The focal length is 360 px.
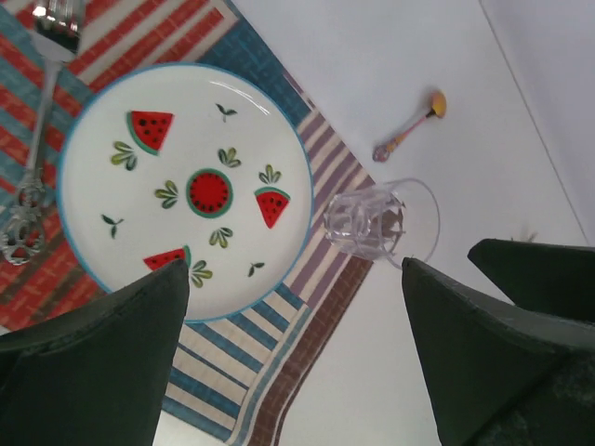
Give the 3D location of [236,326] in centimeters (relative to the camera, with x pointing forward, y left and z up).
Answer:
(33.1, 5.8, -9.4)

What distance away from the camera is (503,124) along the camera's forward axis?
1.912ft

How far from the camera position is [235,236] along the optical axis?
1.047 ft

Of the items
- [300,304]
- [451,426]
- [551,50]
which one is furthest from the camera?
[551,50]

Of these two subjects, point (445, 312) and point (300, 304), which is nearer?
point (445, 312)

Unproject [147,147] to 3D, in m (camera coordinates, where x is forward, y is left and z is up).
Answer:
(0.276, 0.117, 0.059)

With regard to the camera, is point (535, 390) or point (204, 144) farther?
point (204, 144)

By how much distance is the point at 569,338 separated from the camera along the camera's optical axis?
0.070 m

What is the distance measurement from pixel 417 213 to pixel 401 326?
0.480ft

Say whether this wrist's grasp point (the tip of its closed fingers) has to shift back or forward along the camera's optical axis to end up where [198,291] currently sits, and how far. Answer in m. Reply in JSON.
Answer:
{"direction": "forward", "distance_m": 0.151}

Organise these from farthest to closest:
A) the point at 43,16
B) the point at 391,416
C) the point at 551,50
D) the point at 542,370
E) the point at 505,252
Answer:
the point at 551,50 > the point at 391,416 > the point at 43,16 > the point at 505,252 > the point at 542,370

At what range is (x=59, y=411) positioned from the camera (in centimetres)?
7.0

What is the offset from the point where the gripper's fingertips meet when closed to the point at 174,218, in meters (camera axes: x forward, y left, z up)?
(0.140, 0.099, 0.022)

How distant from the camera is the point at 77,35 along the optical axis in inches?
9.98

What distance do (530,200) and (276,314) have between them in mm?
535

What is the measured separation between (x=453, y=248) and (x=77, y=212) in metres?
0.458

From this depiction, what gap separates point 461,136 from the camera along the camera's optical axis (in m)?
0.517

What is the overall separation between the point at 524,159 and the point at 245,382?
0.589 metres

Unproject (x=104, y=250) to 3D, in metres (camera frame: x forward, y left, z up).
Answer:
(0.260, 0.142, -0.019)

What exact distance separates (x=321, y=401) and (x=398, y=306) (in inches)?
5.84

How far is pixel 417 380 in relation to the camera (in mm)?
480

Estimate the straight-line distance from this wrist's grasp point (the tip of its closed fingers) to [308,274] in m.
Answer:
0.227

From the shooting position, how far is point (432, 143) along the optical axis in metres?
0.481

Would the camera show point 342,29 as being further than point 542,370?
Yes

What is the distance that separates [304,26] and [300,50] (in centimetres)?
2.6

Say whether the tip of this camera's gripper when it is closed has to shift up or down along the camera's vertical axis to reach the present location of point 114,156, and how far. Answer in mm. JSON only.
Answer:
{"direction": "up", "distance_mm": 68}

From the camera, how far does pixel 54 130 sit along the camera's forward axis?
249 millimetres
